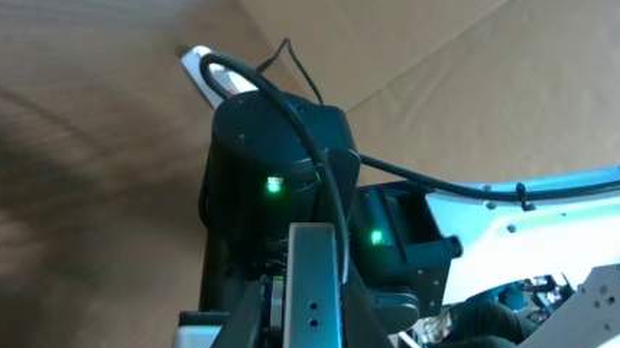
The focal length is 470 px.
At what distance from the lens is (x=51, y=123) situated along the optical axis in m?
0.382

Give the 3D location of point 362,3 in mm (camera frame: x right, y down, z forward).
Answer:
(110, -360, 965)

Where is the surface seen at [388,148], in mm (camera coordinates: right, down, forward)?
(172, -59, 1030)

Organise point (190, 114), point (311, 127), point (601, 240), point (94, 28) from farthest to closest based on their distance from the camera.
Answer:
point (190, 114), point (94, 28), point (601, 240), point (311, 127)

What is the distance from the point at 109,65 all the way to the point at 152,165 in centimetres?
12.2

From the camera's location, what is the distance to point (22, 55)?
0.395m

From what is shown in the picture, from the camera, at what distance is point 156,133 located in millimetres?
498

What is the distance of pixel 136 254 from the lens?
0.386 m

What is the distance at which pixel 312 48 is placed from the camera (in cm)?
102.0

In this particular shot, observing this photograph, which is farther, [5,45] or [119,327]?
[5,45]

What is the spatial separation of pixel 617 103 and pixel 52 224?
965mm

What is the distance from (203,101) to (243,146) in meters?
0.443

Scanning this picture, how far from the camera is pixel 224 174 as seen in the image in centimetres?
21.7

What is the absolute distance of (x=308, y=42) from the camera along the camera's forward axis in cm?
101.8

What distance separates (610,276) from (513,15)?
0.662 m

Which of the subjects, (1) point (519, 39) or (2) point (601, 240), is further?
(1) point (519, 39)

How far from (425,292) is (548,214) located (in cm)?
8.7

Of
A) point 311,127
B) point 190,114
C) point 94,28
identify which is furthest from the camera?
point 190,114

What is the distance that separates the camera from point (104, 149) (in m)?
0.419

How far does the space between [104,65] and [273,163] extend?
361 millimetres

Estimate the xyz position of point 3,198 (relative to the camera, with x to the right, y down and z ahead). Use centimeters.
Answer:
(-20.2, 1.6, 31.3)

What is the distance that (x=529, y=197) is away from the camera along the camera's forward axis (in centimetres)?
28.5

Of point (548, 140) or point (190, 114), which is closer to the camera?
point (190, 114)
